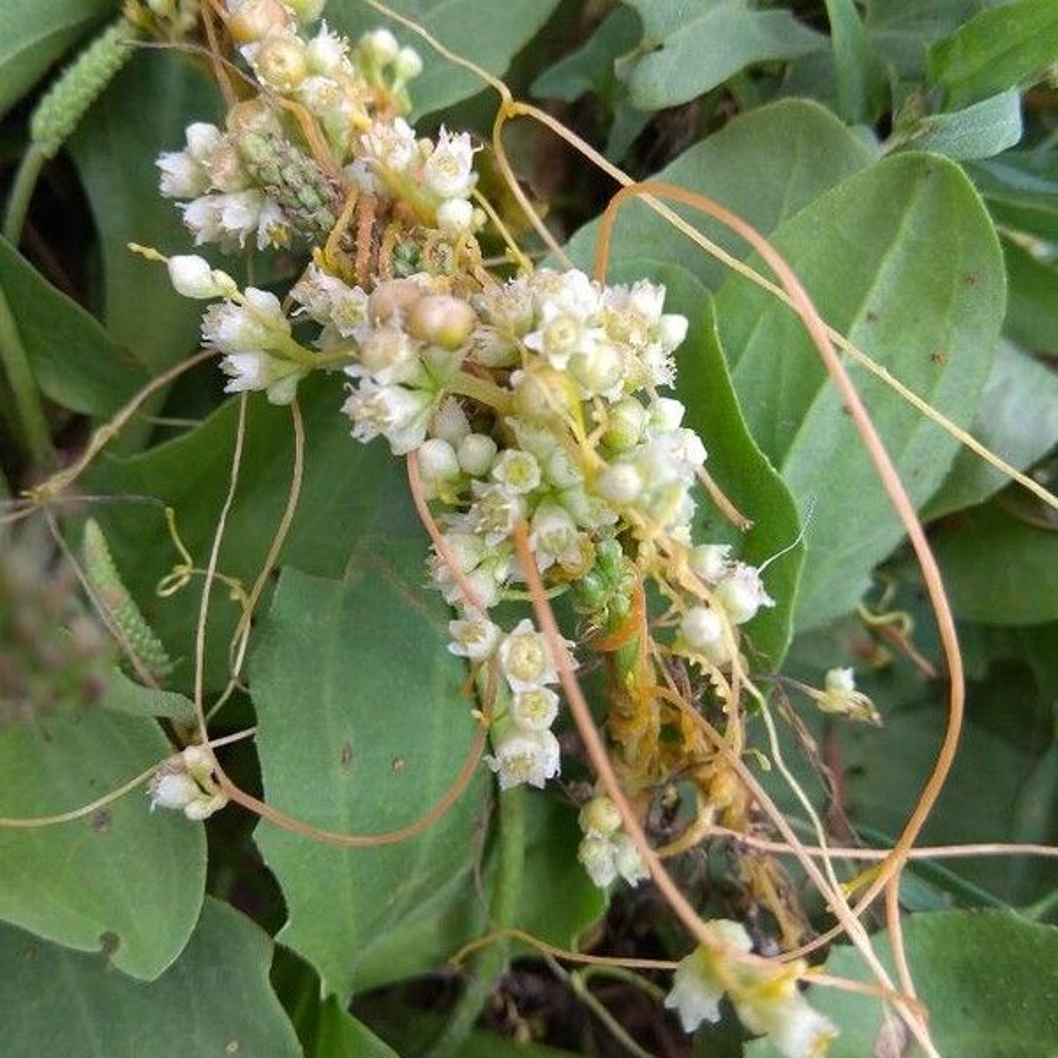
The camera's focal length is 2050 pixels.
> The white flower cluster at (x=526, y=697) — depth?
Maybe 19.6 centimeters.
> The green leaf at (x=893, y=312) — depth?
Maybe 23.2 centimeters.
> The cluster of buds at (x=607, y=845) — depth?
Maybe 21.0 centimeters.
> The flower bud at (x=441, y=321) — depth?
Maybe 18.2 centimeters.
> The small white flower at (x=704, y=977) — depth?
Maybe 19.9 centimeters.
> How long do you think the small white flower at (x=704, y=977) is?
1.1 centimeters end to end.
